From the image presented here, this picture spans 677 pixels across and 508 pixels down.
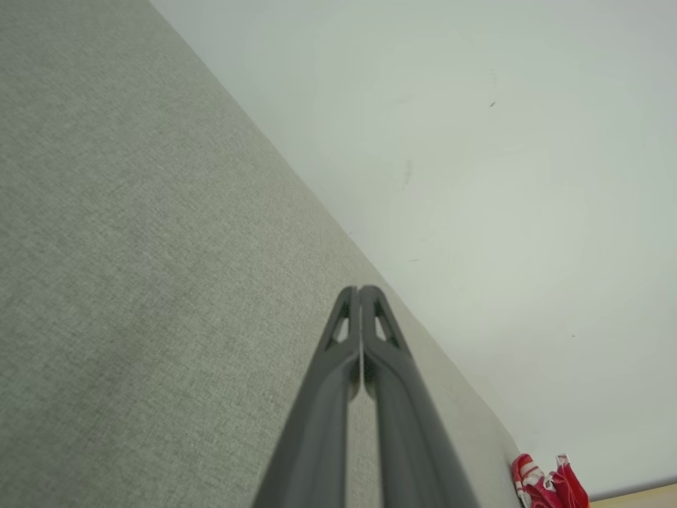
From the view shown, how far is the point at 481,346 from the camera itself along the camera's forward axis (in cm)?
80.0

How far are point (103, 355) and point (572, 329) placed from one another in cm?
90.4

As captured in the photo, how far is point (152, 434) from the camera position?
0.14 m

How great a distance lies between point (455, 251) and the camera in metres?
0.68

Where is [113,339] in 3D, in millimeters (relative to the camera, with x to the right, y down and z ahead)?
(-95, 36, 145)

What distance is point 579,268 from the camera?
68.2cm

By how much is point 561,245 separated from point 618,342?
13.58 inches

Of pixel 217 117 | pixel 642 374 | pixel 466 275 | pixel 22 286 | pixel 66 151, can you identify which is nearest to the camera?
pixel 22 286

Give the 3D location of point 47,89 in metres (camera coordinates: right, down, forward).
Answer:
(-0.154, -0.087, 0.184)

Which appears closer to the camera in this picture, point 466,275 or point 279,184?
point 279,184

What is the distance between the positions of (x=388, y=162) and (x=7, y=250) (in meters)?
0.53

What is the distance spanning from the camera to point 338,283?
330mm

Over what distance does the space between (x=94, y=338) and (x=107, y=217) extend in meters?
0.06

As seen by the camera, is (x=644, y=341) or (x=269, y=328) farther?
(x=644, y=341)

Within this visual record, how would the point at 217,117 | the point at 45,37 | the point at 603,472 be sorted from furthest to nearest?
the point at 603,472, the point at 217,117, the point at 45,37

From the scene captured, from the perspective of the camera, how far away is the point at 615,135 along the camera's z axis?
55.1cm

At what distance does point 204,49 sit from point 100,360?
532 mm

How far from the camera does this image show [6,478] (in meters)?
0.10

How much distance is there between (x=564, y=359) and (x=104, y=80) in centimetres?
99.4

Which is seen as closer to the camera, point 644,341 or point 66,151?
point 66,151

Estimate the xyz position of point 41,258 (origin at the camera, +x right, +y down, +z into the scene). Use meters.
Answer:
(-0.120, 0.002, 0.139)

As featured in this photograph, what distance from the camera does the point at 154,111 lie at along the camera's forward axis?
0.24m

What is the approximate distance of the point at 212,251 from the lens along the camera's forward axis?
21.6 cm
